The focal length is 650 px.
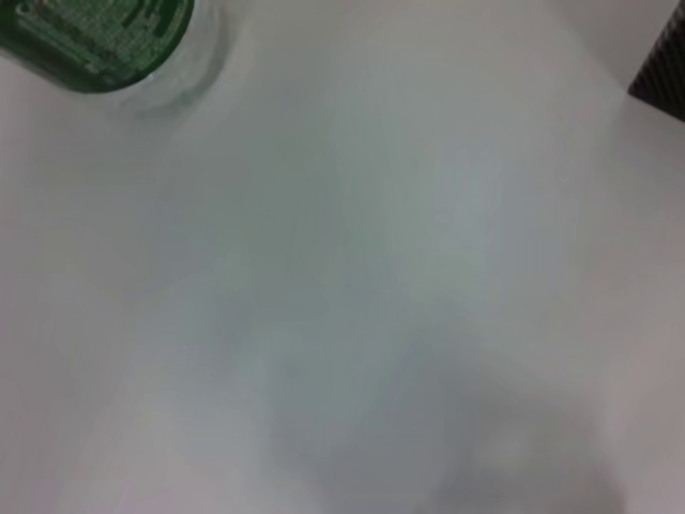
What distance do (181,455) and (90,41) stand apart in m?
0.125

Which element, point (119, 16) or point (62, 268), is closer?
point (119, 16)

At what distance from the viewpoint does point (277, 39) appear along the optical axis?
213 mm

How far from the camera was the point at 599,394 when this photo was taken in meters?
0.186

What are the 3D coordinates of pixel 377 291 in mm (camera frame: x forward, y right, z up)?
(200, 9, -10)

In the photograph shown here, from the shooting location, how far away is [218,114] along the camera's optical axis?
0.703 feet

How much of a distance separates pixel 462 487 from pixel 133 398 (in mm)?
107

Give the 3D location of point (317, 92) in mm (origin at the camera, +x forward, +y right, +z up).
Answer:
(209, -10, 53)

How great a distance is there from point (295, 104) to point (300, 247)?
0.047 metres

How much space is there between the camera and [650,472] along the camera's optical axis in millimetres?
182

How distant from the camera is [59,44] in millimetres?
159

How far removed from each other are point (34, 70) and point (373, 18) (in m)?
0.101

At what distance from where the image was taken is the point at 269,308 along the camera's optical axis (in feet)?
0.675

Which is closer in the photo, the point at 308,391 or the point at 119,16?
the point at 119,16

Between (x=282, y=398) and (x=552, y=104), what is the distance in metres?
0.122

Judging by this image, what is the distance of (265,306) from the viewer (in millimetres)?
206

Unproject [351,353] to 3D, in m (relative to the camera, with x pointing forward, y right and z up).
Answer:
(0.200, 0.001, -0.029)

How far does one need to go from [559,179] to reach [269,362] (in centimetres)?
10.5

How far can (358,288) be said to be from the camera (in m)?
0.201

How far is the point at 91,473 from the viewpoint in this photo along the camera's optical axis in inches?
8.32
